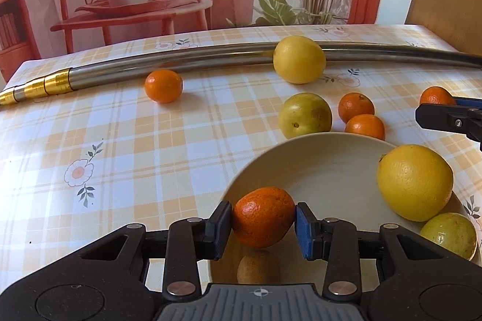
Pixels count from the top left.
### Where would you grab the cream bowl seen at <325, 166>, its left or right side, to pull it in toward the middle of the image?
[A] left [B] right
[A]

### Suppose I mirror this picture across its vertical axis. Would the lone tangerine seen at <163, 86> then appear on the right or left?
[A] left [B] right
[B]

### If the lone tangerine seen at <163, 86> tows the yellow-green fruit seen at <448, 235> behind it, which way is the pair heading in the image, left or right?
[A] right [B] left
[B]

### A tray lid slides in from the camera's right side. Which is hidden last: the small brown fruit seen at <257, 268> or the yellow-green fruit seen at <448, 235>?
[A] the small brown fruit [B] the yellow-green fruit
[A]

